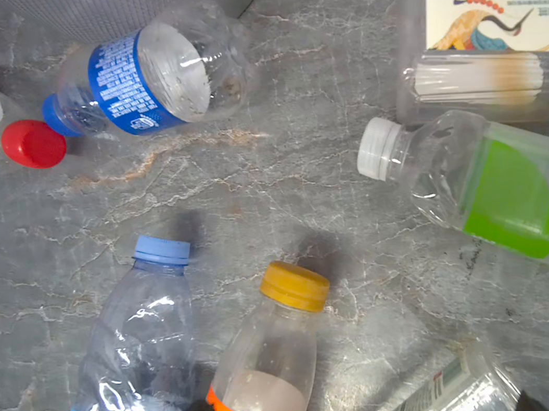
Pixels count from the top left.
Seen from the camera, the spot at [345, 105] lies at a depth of 238 mm.
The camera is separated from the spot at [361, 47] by 236 mm.
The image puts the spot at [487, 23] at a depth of 147 mm.
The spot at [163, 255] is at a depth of 251 mm.
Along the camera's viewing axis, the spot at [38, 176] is 348 mm out.
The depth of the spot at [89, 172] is 326 mm.
